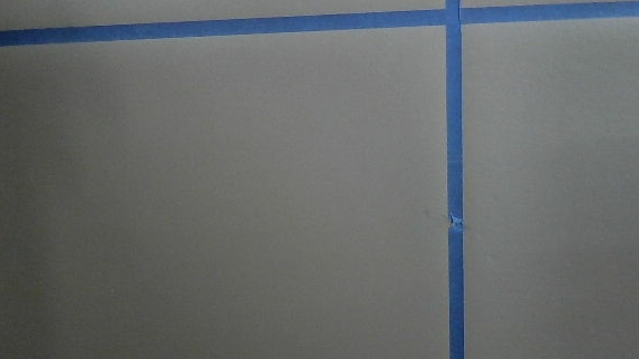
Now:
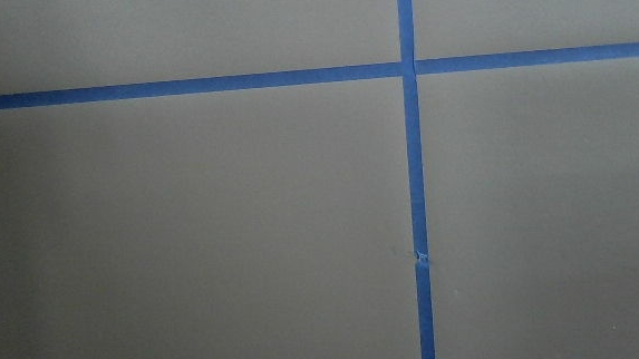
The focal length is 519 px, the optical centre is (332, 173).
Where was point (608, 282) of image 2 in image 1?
out of view
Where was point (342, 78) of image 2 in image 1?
[380, 25]
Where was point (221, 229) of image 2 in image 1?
[243, 183]
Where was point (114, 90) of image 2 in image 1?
[132, 29]
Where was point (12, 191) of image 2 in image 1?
[21, 134]
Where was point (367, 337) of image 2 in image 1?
[393, 303]
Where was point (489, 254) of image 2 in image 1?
[527, 221]
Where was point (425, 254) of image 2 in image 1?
[459, 218]
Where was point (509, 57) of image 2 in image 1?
[562, 8]
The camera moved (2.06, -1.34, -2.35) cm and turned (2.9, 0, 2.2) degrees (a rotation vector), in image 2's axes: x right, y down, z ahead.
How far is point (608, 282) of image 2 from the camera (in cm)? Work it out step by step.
Same point in image 1: out of view, so can't triangulate
Depth by eye: about 36.8 cm
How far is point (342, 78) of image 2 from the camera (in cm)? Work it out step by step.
Same point in image 1: (380, 25)
Lens distortion: small
Without the rotation = (380, 25) rotated by (-2.9, 0, -2.2) degrees = (374, 51)
Shift in x = 374 - 342 = 32 px
Pixels from centre = 374 - 332 = 42 px
Depth = (focal length * move right - pixels from centre * move ahead) / shift = (519 * 2.06 - 42 * (-2.35)) / 32 = (1069.14 - (-98.7)) / 32 = 1167.84 / 32 = 36.5 cm
